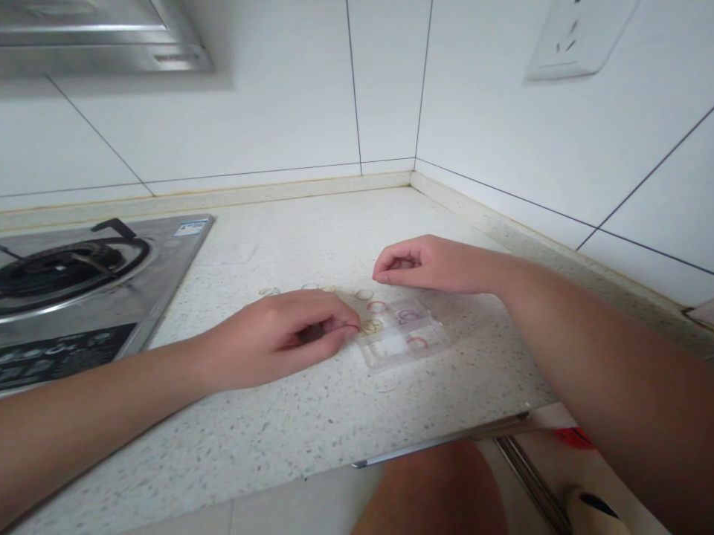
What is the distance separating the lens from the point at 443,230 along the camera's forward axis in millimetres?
381

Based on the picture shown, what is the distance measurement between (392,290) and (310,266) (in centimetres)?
12.6

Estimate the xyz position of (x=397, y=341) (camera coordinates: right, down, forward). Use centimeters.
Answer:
(3.8, 9.2, 21.7)

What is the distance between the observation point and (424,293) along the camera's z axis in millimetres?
266

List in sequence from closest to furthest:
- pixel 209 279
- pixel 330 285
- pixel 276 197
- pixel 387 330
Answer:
pixel 387 330 < pixel 330 285 < pixel 209 279 < pixel 276 197

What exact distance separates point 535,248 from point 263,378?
341 millimetres

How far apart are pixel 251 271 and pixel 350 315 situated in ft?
0.66

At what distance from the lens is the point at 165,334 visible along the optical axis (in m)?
0.25

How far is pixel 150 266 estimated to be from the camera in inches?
13.64

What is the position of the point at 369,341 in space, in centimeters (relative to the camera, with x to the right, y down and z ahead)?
(1.3, 9.2, 22.0)

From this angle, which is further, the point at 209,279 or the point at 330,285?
the point at 209,279

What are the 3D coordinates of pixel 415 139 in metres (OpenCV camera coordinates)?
(0.135, -0.386, 0.515)

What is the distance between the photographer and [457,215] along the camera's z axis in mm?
411

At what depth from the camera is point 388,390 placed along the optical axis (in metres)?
0.18

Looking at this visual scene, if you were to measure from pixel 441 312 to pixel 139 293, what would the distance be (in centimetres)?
36.5

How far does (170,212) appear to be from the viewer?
52.7 cm

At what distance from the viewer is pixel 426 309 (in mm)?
247

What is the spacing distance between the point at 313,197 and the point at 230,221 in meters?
0.19

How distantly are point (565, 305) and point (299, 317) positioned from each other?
0.19 m

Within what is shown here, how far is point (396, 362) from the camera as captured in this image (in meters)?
0.20

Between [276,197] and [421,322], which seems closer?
[421,322]

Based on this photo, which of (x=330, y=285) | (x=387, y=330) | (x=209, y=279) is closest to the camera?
(x=387, y=330)

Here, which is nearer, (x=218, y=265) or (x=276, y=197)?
(x=218, y=265)
